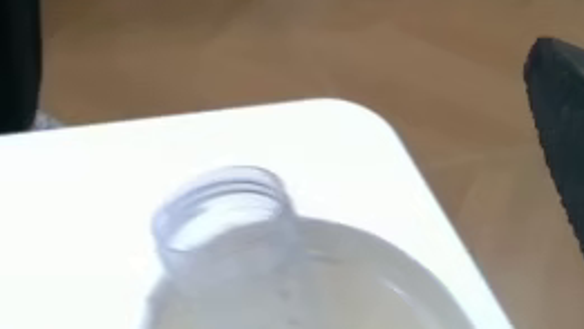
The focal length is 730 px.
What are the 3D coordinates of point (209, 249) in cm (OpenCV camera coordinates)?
(-2.0, 2.0, 17.3)

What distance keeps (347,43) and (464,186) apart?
0.41 m

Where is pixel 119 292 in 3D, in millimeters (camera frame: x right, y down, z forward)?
(-63, 46, 261)

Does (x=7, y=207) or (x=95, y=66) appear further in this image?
(x=95, y=66)

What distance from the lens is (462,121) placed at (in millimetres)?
1453

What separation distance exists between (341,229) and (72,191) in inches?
5.65

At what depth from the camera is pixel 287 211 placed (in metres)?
0.18

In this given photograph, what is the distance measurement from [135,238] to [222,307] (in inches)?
4.58

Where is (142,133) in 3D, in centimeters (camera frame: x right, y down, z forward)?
(-6.6, -1.4, 31.3)

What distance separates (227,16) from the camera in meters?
1.56

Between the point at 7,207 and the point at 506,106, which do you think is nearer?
the point at 7,207

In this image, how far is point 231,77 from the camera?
143.5cm

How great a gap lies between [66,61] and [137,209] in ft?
3.91

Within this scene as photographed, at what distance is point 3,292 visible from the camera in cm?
25.3

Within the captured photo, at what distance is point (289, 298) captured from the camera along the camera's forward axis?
17.6 centimetres

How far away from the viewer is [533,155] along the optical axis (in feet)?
4.65

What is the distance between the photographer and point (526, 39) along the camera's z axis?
1671 millimetres

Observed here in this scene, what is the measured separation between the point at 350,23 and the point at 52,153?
1369 mm

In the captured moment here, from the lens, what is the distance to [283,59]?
1.50 meters
